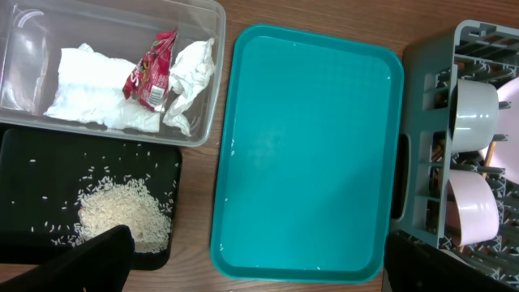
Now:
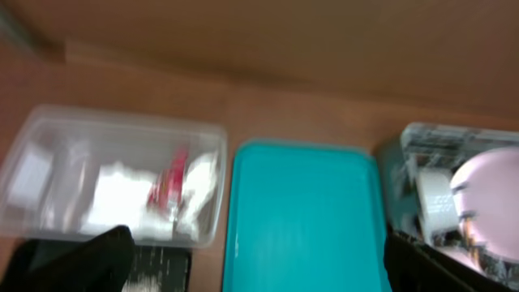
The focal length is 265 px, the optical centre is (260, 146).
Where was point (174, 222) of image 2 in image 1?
[161, 112]
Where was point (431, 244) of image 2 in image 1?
[448, 165]
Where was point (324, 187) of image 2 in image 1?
[340, 89]
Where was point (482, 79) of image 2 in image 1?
out of view
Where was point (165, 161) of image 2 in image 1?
[148, 35]
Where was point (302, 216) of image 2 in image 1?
[310, 119]
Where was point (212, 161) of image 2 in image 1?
[208, 43]
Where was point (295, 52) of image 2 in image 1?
out of view
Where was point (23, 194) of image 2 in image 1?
out of view
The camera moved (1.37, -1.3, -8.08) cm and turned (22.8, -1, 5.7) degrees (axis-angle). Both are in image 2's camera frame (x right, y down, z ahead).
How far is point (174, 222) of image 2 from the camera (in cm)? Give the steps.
Match in image 1: (161, 112)
Lens distortion: small
With the camera's turn undone = (161, 112) rotated by (-22.8, 1, -5.7) degrees = (165, 229)
Parallax in x = 165 − 174 = -9 px, too small to triangulate
Depth ≈ 45.7 cm
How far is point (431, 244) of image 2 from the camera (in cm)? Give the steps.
Match in image 1: (448, 165)
Lens distortion: small
With the camera's turn undone = (448, 165) rotated by (-22.8, 1, -5.7) degrees = (482, 259)
Parallax in x = 482 − 431 = 51 px
Pixels from centre = 482 − 260 = 222 px
Depth = (focal length × move right − pixels from centre × move ahead) ÷ parallax = (265 × 1.37 − 222 × (-8.08)) ÷ 51 = (363.05 − (-1793.76)) ÷ 51 = 2156.81 ÷ 51 = 42.3 cm
